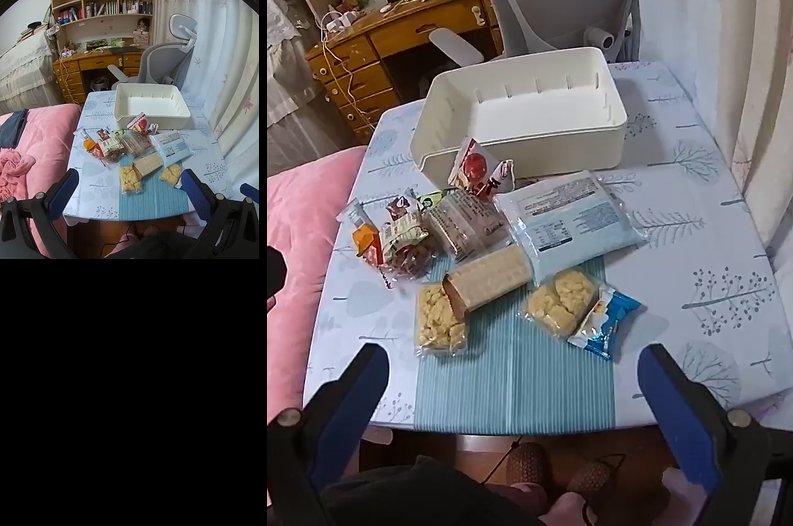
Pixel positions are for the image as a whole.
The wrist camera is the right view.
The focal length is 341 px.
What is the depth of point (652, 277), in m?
0.38
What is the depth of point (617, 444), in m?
0.82
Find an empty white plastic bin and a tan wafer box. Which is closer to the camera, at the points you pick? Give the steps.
Empty white plastic bin: pixel (521, 121), depth ≈ 57.1 cm
Tan wafer box: pixel (487, 281), depth ≈ 39.0 cm
Comparison: 39.0 < 57.1
Closer: tan wafer box
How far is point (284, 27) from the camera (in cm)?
103.2
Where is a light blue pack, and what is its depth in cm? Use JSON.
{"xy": [568, 218], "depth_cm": 40.1}
